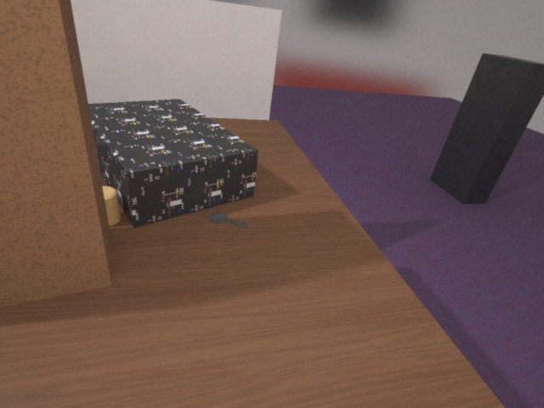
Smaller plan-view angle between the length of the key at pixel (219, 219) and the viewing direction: 76°
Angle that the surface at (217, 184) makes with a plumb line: 0°
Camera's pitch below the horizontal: 31°
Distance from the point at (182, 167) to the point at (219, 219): 7cm
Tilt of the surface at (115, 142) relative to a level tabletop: 0°
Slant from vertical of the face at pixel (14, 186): 0°
